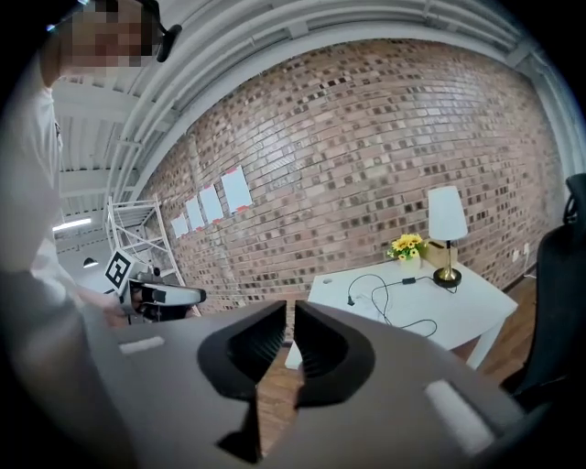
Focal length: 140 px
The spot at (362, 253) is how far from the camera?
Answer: 783 millimetres
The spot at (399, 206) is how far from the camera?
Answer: 667 millimetres
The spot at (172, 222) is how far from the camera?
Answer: 1277 millimetres
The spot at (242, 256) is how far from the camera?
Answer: 1050 millimetres
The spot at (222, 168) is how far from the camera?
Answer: 948 millimetres
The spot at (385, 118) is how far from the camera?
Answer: 579 millimetres
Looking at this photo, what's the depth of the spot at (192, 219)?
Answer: 1153 millimetres
